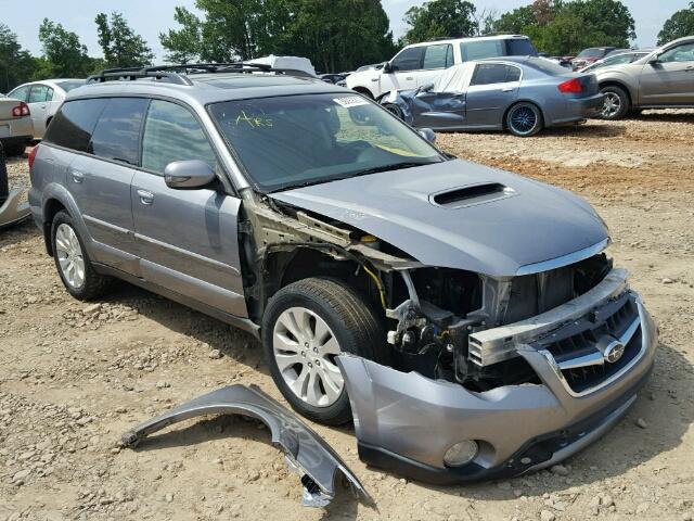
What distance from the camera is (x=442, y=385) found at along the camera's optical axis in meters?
2.89

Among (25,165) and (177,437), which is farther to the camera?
(25,165)

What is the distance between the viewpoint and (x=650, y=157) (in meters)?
10.2

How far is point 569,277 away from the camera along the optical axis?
11.1 ft

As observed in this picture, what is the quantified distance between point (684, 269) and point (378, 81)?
11367 mm

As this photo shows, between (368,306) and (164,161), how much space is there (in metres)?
1.87

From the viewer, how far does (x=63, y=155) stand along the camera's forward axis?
5367 mm

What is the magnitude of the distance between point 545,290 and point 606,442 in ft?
2.70

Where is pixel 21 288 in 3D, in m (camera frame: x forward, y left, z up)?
(6.01, 2.84, -0.24)

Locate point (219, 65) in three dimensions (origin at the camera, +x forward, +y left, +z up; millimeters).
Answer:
(5551, 1027, 1569)

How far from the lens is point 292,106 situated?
443 centimetres

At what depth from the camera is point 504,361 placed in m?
3.03

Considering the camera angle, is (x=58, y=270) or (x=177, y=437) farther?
(x=58, y=270)

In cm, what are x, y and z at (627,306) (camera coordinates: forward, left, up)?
(350, -142, -23)

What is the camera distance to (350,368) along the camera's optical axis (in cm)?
305

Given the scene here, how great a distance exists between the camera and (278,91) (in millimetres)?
4504

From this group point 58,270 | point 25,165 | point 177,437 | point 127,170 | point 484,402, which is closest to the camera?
point 484,402

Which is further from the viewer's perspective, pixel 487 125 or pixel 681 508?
pixel 487 125

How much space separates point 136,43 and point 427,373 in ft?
226

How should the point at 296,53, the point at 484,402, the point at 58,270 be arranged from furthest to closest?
the point at 296,53
the point at 58,270
the point at 484,402

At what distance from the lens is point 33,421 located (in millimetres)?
3793

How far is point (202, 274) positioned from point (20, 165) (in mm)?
10126

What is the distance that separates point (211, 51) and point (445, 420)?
77756 mm
